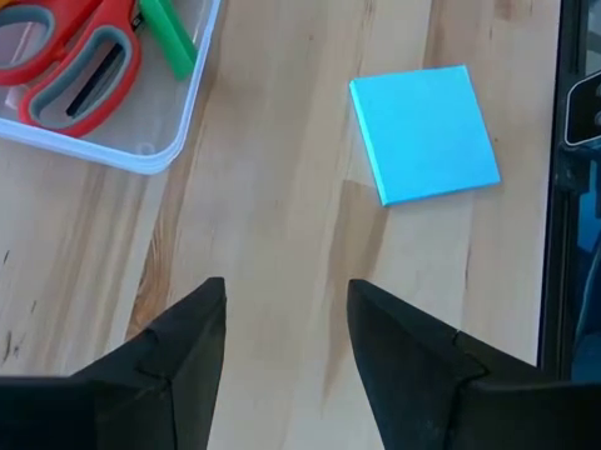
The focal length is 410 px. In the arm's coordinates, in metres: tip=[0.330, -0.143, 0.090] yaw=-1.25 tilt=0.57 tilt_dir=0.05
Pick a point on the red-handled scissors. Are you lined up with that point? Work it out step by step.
Red-handled scissors: at (117, 33)
Spot straight below the gripper: (245, 305)
Error right in the picture ≈ -0.068 m
Error up in the picture ≈ 0.132 m
Picture right, in the arm's axes = (cos(yaw), sin(yaw)) = (cos(-1.25), sin(-1.25)) = (0.315, -0.949)
Picture up, in the arm's axes = (-sin(yaw), cos(yaw)) = (0.949, 0.315)
Move = error right × picture right + error up × picture up = -0.068 × (0.315, -0.949) + 0.132 × (0.949, 0.315) = (0.104, 0.106) m
Goal = tip + move = (0.330, -0.143) + (0.104, 0.106) = (0.434, -0.037) m
Distance to move = √(0.104² + 0.106²) = 0.148 m
Lined up (within 0.02 m)? 0.148 ≥ 0.02, so no
